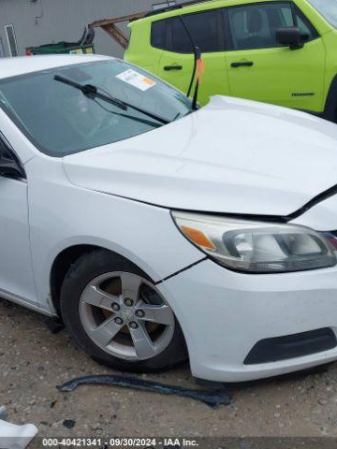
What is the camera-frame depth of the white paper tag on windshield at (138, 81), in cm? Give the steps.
Opposite edges: (122, 72), (152, 87)
Actual size across the view ≈ 24.2 cm
Size in the image = √((152 - 122)² + (87 - 72)²) = 34 px
Focal length ≈ 500 px
Distance from the camera = focal length × actual size / size in the image = 500 × 24.2 / 34 = 355.9 cm
